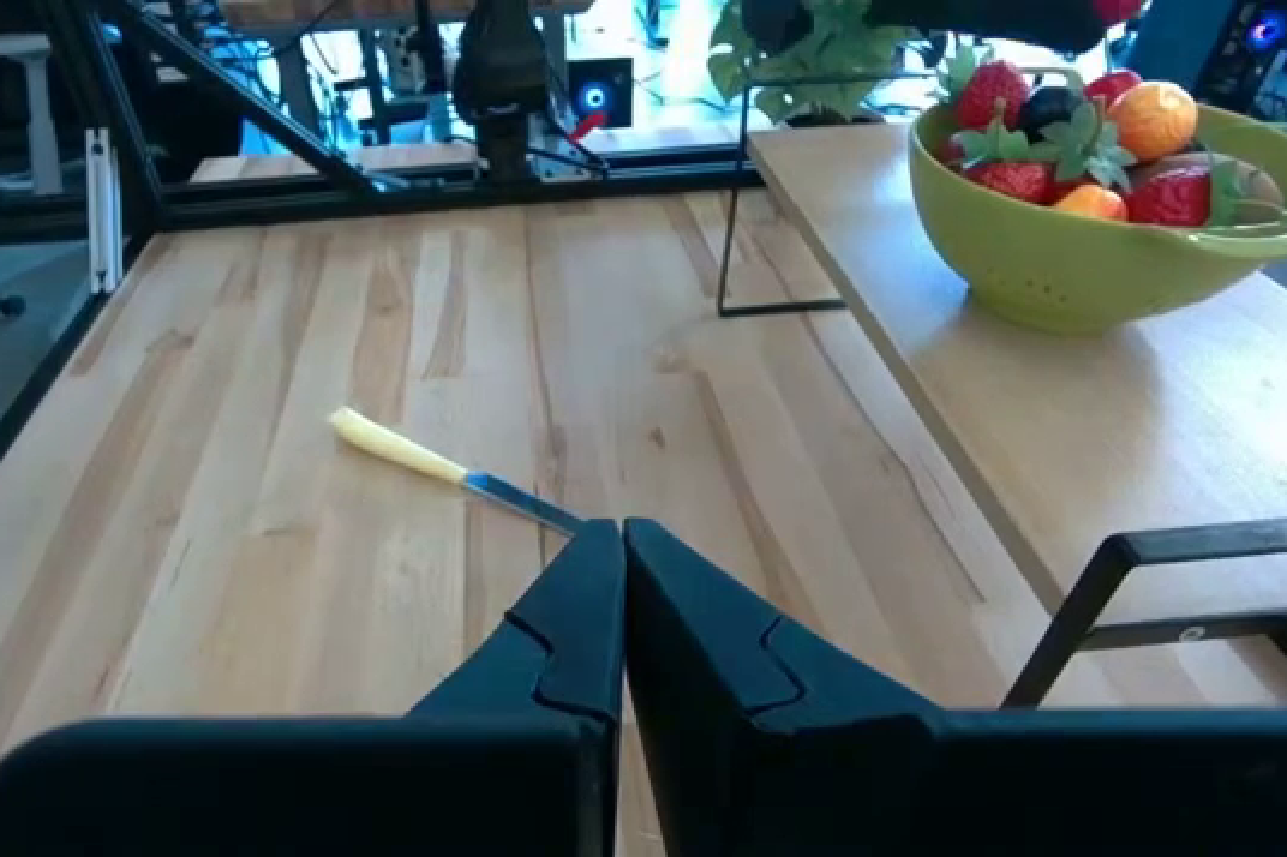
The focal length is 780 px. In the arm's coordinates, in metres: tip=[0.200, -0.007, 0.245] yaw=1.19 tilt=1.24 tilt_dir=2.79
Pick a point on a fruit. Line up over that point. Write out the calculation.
Fruit: at (1081, 145)
Going straight down, the gripper lands: below the image
Error right in the image ≈ 0.185 m
Error up in the image ≈ 0.224 m
Image right, in the arm's axes = (cos(yaw), sin(yaw)) = (cos(1.19), sin(1.19)) = (0.372, 0.928)
Image up, in the arm's axes = (-sin(yaw), cos(yaw)) = (-0.928, 0.372)
Move = error right × image right + error up × image up = 0.185 × (0.372, 0.928) + 0.224 × (-0.928, 0.372) = (-0.139, 0.255) m
Goal = tip + move = (0.200, -0.007) + (-0.139, 0.255) = (0.061, 0.248) m
Distance to move = √((-0.139)² + 0.255²) = 0.290 m
Lined up before moving (within 0.02 m)? 0.290 ≥ 0.02, so no
